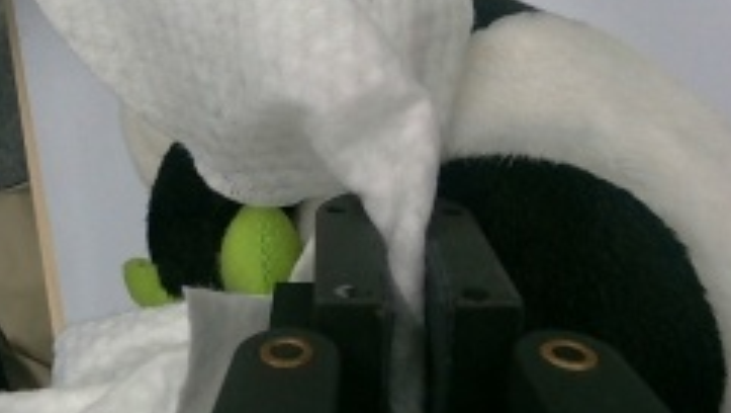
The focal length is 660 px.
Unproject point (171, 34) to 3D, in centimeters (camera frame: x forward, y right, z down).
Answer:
(10.5, -3.2, -2.8)

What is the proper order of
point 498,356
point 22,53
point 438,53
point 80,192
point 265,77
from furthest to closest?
point 22,53 → point 80,192 → point 438,53 → point 265,77 → point 498,356

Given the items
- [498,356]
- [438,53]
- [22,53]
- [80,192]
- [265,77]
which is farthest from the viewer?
[22,53]

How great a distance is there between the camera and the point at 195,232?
5.63 inches

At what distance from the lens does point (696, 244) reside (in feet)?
0.42

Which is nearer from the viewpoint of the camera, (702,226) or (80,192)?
(702,226)

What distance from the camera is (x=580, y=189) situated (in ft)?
0.43

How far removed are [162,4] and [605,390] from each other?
0.08 metres

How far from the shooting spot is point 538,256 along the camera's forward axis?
122 millimetres

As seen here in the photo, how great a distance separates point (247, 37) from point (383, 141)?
2.6cm

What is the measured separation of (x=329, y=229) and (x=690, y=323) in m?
0.07

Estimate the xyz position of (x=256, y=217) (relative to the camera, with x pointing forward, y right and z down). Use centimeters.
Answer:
(13.4, -2.3, 0.2)

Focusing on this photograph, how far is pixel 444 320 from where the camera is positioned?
0.261 feet

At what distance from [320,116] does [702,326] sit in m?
0.07

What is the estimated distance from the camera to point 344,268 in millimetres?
84

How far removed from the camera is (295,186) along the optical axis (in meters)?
0.13

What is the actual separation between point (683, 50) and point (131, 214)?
0.779 feet

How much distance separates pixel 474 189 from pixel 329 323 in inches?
2.25

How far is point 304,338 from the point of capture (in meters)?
0.07

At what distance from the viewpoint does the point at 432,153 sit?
101 mm

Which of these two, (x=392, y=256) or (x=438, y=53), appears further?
(x=438, y=53)

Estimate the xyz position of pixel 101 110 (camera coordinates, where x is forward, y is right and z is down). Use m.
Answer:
(0.294, -0.121, -0.044)

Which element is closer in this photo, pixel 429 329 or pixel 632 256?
pixel 429 329
